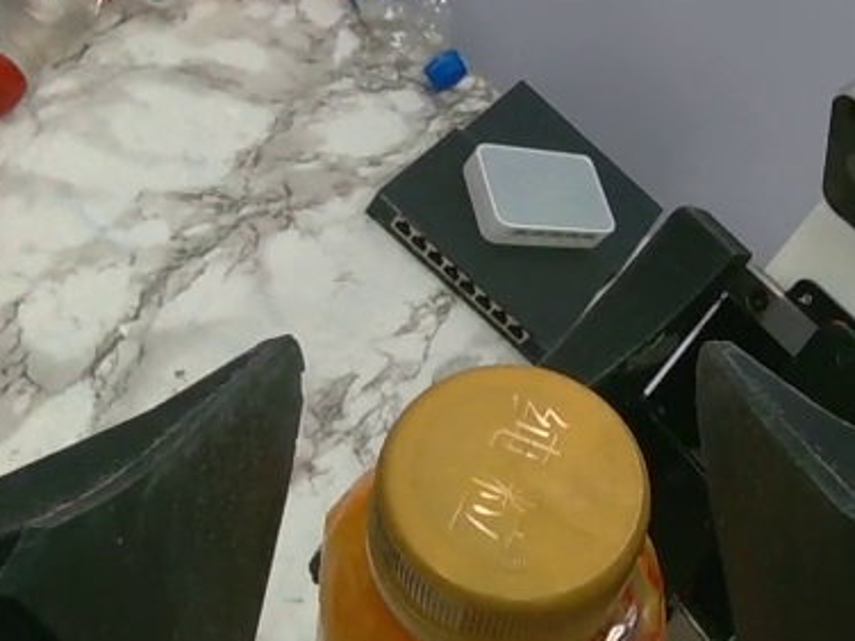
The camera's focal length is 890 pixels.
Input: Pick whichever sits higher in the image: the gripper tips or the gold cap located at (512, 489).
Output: the gripper tips
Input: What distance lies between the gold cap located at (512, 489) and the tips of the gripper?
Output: 30mm
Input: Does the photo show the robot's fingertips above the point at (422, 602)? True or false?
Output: true
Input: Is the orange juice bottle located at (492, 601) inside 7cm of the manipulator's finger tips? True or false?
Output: true
